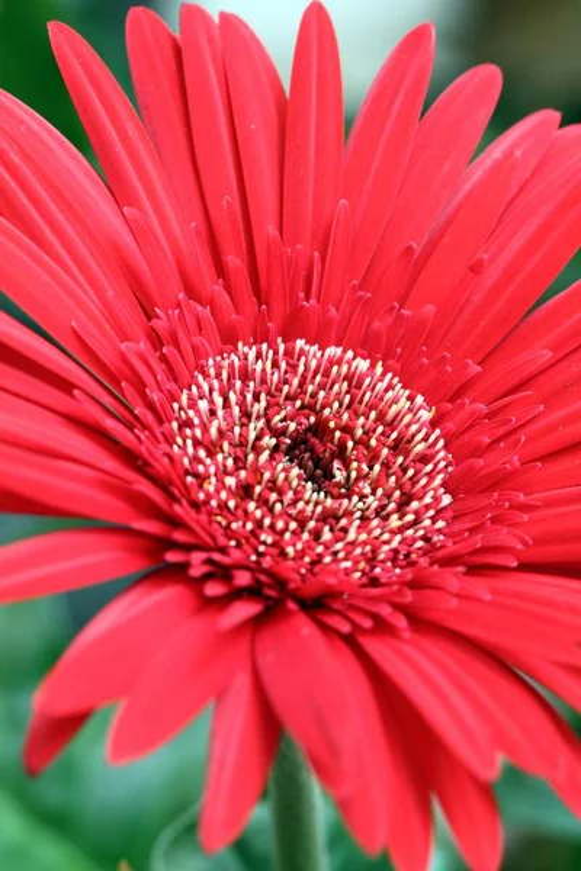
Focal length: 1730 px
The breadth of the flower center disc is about 3.0 centimeters.
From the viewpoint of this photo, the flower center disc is 18.4 centimeters away.
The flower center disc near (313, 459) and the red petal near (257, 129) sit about 3.5 centimeters from each other.
